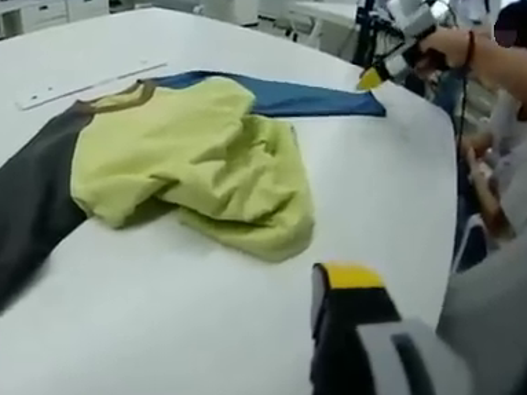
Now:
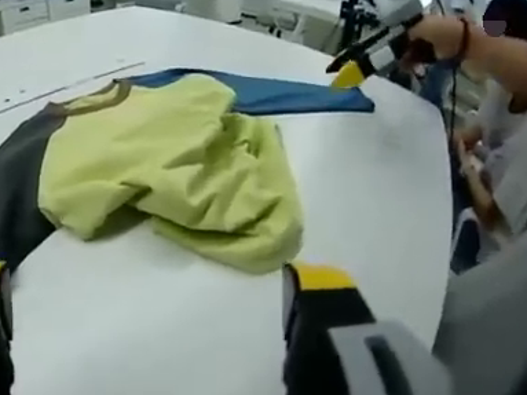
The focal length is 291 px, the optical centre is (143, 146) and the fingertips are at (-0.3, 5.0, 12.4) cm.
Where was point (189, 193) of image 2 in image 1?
[213, 186]
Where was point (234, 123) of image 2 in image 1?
[253, 124]
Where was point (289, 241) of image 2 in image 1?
[302, 233]
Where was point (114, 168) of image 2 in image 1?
[141, 163]
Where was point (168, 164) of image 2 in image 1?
[194, 159]
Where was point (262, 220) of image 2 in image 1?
[278, 212]
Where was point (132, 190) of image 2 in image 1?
[160, 183]
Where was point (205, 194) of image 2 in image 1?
[227, 188]
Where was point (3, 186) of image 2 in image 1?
[36, 178]
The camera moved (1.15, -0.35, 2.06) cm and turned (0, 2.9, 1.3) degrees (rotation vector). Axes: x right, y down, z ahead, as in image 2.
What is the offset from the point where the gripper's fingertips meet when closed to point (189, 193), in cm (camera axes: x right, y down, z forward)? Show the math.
Match in image 1: (213, 186)
Lens distortion: small
With the camera's turn undone = (213, 186) rotated by (0, -2.9, -1.3) degrees = (198, 184)
Shift in x = 198 - 189 = 9 px, too small to triangulate
Estimated depth ~ 20.7 cm
Right of the camera = (x - centre x) * depth / focal length = (189 - 143) * 20.7 / 291 = 3.3 cm
Down from the camera = (y - centre y) * depth / focal length = (193 - 146) * 20.7 / 291 = 3.3 cm
From the fingertips = (right, down, depth) - fingertips = (3.3, 3.3, 20.7) - (-0.3, 5.0, 12.4) = (3.6, -1.7, 8.3) cm
Between the fingers? no
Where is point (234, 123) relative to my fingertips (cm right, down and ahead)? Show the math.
Match in image 1: (253, 124)
Lens distortion: small
With the camera's turn undone = (253, 124) rotated by (0, -2.9, -1.3) degrees = (236, 122)
Shift in x = 236 - 234 = 2 px, too small to triangulate
Estimated depth ~ 30.7 cm
Right of the camera ~ 10.0 cm
Down from the camera ~ -2.5 cm
From the fingertips = (right, down, depth) - fingertips = (10.0, -2.5, 30.7) - (-0.3, 5.0, 12.4) = (10.3, -7.5, 18.3) cm
Between the fingers? no
